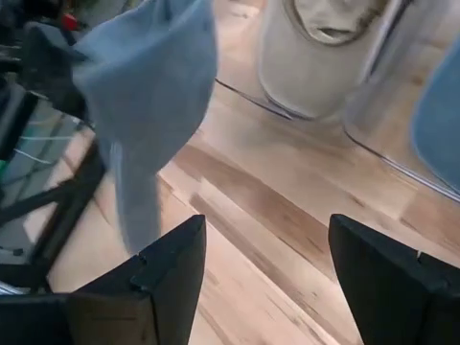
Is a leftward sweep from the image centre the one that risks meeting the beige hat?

no

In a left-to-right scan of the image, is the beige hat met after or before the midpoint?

after

